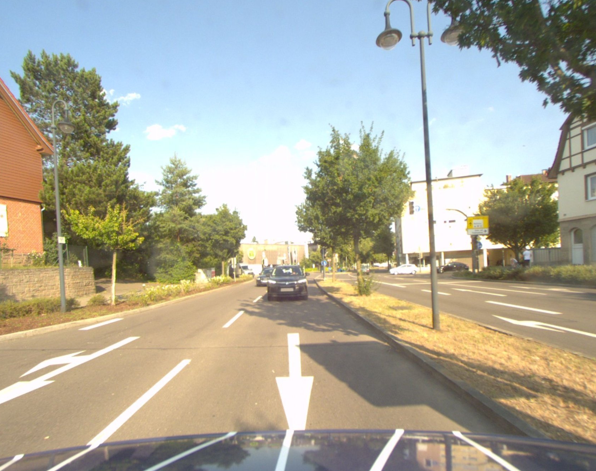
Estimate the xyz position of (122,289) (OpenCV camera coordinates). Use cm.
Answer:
(-1285, 398, 2291)

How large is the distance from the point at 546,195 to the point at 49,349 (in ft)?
118

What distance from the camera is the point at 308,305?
44.3ft

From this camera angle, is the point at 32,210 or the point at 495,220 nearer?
the point at 32,210

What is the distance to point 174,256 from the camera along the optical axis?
2820 centimetres

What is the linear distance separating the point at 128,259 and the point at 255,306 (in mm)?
24934

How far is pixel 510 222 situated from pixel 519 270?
44.7 feet

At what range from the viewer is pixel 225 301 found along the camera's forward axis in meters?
15.9

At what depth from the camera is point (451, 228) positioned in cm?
5217

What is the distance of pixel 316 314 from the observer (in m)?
11.0

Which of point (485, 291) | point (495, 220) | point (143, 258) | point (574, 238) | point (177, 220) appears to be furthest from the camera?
point (143, 258)

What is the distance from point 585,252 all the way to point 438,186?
120ft

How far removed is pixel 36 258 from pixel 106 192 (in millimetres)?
5251

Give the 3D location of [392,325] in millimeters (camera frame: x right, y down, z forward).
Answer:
(2327, 2255, 7941)

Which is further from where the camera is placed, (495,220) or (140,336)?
(495,220)

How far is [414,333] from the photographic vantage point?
705 cm

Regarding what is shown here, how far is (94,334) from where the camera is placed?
8.39m

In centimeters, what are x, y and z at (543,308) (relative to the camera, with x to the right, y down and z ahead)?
(842, 253, 1117)

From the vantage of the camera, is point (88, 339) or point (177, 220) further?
point (177, 220)

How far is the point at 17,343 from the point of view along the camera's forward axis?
23.8ft

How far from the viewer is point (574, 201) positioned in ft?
68.6

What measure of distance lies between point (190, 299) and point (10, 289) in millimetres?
7744

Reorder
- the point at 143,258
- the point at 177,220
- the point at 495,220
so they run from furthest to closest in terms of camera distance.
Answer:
the point at 143,258 → the point at 495,220 → the point at 177,220
